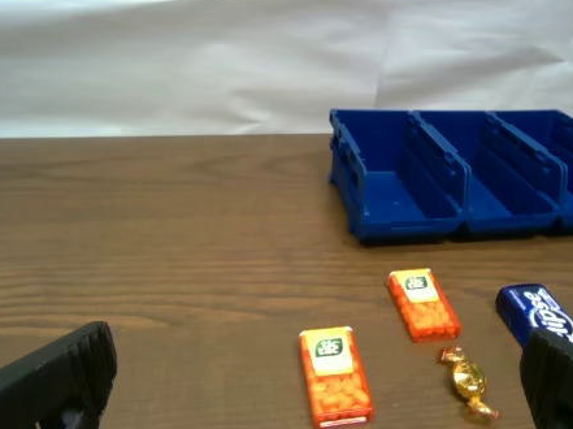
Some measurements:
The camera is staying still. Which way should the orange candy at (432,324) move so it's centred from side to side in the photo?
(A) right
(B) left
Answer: (B)
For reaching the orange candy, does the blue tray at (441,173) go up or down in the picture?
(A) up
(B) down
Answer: (B)
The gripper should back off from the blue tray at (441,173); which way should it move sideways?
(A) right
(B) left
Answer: (B)
